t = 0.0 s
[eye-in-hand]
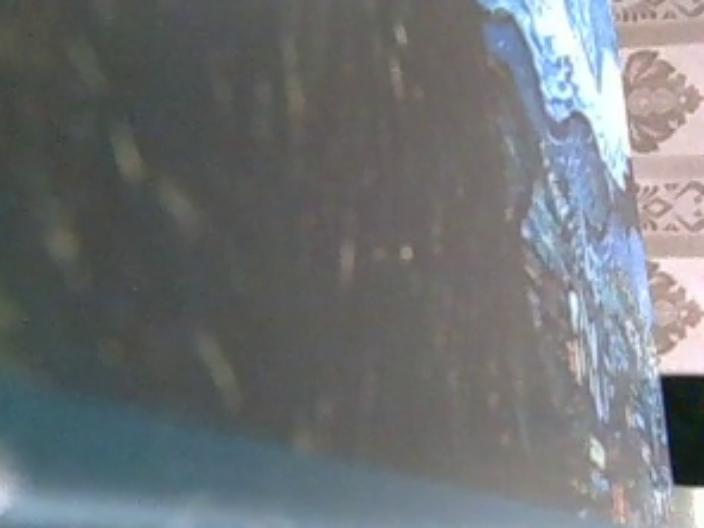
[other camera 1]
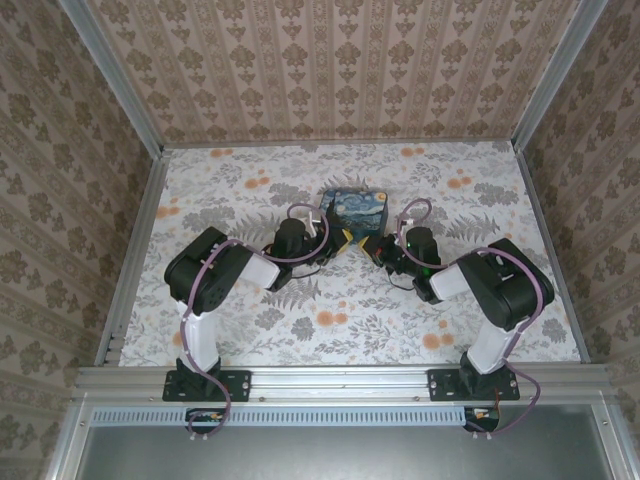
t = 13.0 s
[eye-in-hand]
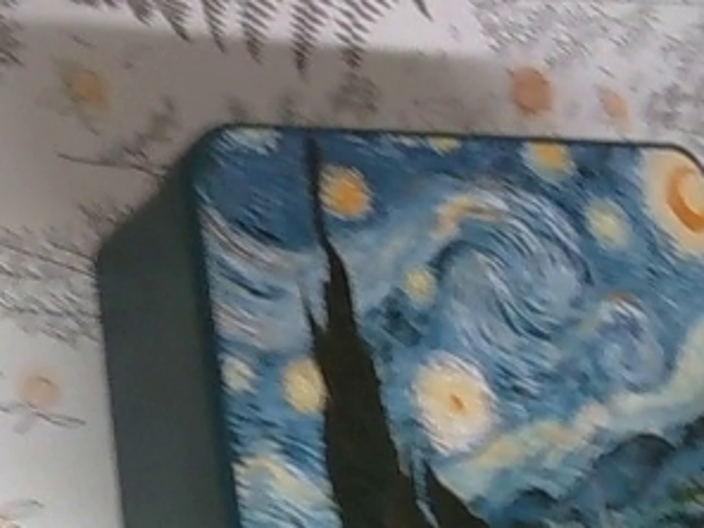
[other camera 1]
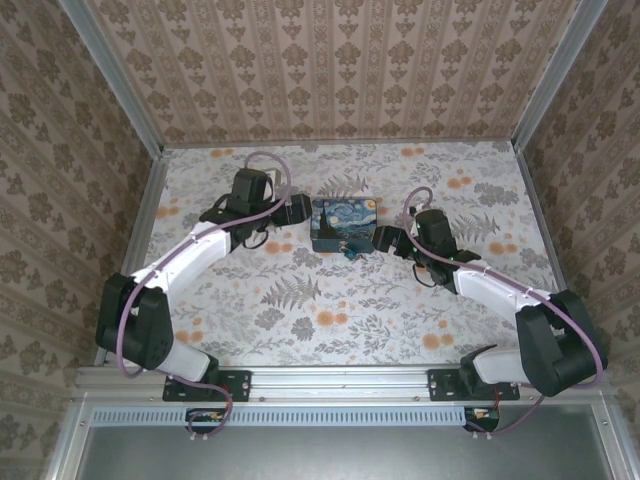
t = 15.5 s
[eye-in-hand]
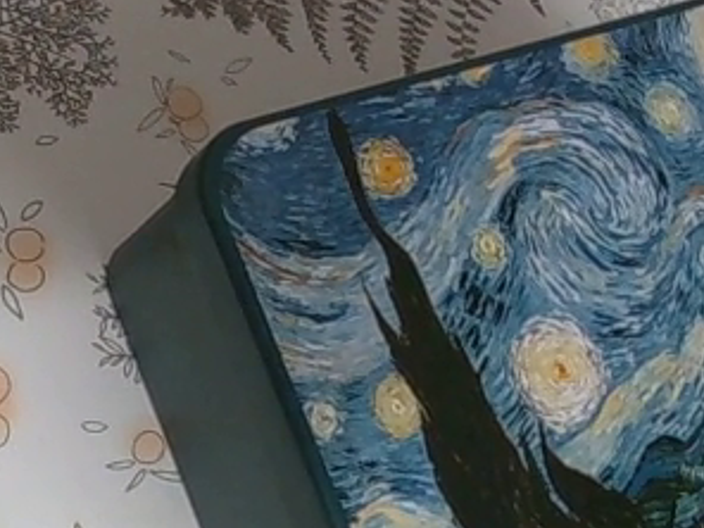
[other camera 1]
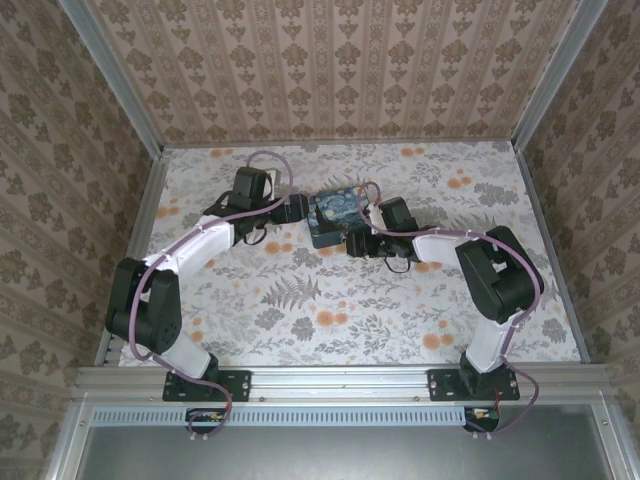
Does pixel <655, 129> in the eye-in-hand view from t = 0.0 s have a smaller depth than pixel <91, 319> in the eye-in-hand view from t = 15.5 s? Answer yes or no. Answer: No
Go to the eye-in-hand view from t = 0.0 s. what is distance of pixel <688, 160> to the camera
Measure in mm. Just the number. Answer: 645
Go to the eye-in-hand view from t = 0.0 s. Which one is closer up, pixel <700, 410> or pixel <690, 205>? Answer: pixel <700, 410>
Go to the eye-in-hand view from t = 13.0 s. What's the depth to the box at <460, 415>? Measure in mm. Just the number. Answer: 220
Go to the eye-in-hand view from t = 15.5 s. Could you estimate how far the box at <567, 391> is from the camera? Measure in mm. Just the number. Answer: 196
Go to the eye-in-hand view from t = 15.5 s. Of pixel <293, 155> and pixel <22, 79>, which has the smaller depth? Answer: pixel <293, 155>
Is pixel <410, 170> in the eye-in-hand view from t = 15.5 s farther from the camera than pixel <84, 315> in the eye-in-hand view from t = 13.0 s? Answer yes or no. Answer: No
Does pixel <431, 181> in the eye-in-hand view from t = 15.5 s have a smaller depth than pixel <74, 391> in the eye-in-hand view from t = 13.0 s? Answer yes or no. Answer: Yes
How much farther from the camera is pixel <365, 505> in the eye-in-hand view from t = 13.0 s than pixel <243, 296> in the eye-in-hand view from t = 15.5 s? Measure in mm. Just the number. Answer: 34
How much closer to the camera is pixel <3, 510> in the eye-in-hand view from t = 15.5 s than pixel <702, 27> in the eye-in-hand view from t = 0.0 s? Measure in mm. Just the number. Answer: 443
